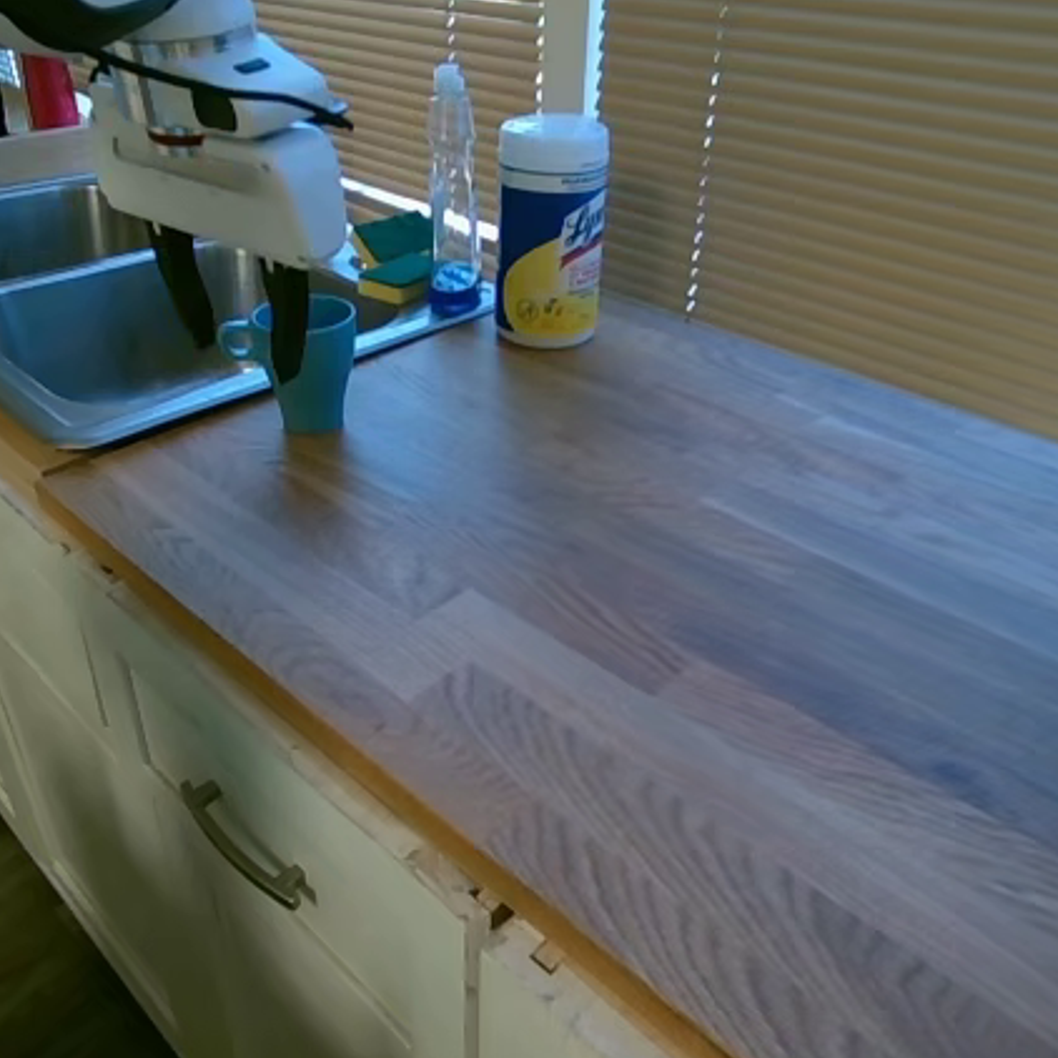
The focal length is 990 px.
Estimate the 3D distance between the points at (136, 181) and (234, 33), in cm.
13.9
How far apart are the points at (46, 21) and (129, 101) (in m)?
0.111
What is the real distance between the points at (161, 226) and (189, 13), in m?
0.166
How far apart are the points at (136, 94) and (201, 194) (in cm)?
7.0
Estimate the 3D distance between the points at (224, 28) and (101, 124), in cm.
13.2
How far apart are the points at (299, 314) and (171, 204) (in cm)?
10.5
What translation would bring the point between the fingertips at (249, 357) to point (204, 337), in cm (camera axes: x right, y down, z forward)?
-3.5, -1.6, 1.3
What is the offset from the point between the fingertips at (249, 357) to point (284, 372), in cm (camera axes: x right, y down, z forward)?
3.2, 1.5, -3.6
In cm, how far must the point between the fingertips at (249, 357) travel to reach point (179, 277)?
7.1
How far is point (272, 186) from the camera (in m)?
0.562
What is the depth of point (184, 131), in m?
0.573
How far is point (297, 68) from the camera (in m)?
0.557
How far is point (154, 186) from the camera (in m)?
0.631
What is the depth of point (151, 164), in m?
0.622
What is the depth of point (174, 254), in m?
0.668
